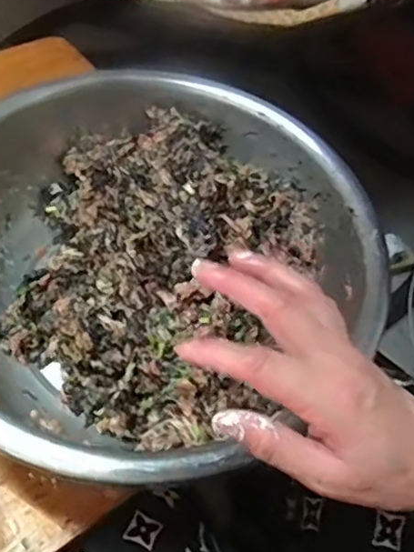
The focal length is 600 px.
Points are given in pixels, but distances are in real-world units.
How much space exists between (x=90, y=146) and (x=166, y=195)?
10.1 cm

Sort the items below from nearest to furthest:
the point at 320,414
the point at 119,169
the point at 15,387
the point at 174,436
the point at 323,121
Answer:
the point at 320,414, the point at 174,436, the point at 15,387, the point at 119,169, the point at 323,121

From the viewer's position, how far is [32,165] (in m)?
0.643

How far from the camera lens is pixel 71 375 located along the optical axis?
52.5 cm

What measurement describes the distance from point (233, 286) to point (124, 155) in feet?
1.044

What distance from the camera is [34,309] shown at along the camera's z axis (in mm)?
542

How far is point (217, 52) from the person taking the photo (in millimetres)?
1602

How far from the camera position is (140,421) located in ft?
1.653

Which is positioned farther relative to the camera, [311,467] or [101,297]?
[101,297]

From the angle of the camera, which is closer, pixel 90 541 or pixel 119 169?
pixel 90 541

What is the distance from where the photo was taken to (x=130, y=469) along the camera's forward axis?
14.71 inches

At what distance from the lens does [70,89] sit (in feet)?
1.866

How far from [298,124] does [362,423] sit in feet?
1.114

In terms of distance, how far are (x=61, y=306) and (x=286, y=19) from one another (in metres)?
0.462

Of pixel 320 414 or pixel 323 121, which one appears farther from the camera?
pixel 323 121

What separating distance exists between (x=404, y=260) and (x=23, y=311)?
2.982ft

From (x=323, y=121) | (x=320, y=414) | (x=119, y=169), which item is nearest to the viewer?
(x=320, y=414)

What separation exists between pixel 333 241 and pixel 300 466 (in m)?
0.276

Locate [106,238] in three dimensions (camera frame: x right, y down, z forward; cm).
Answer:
(-10.1, -3.8, 60.1)

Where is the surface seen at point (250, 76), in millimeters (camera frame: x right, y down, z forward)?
(121, -549, 1619)

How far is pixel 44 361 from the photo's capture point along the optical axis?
54.2 cm

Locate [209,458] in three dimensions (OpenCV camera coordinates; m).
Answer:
(0.001, 0.111, 0.382)

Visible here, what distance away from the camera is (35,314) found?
1.780 ft
